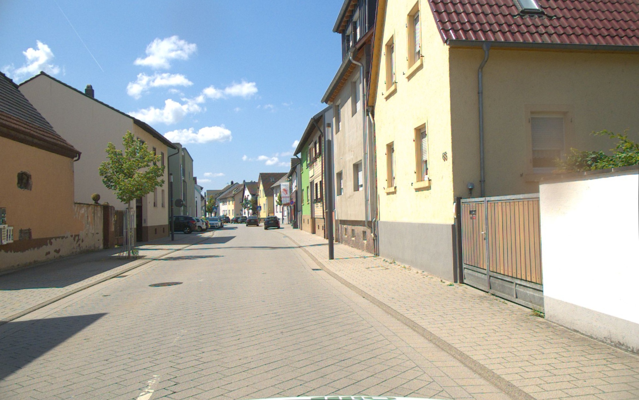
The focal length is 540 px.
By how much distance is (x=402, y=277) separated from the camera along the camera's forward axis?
40.4 ft

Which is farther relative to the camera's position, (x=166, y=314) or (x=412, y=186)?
(x=412, y=186)

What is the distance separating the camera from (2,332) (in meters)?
7.85

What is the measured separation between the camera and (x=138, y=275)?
50.6 ft

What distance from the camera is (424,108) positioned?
43.4ft

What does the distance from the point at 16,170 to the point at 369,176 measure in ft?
38.4

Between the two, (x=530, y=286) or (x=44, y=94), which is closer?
(x=530, y=286)

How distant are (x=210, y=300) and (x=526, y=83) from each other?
7.65 meters

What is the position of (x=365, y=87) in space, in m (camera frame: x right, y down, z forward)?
(1.49, -3.74, 19.36)

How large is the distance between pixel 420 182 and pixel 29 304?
9027mm

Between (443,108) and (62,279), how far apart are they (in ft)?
35.4

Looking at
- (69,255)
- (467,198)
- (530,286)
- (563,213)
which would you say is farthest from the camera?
(69,255)

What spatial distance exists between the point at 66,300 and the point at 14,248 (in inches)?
299

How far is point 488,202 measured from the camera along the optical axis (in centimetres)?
968

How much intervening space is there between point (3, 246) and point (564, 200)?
1612cm

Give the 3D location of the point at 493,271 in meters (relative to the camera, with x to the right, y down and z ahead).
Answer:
(3.03, 1.27, 9.64)

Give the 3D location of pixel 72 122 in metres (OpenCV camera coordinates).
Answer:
(-15.32, -4.30, 32.59)

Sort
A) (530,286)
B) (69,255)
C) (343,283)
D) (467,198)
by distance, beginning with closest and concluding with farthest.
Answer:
(530,286) → (467,198) → (343,283) → (69,255)

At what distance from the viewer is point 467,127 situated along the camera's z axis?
11437 mm

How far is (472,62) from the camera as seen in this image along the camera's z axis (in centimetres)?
1150

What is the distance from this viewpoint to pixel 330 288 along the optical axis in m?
11.3

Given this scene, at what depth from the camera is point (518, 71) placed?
11.7 m

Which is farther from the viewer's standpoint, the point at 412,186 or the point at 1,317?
the point at 412,186
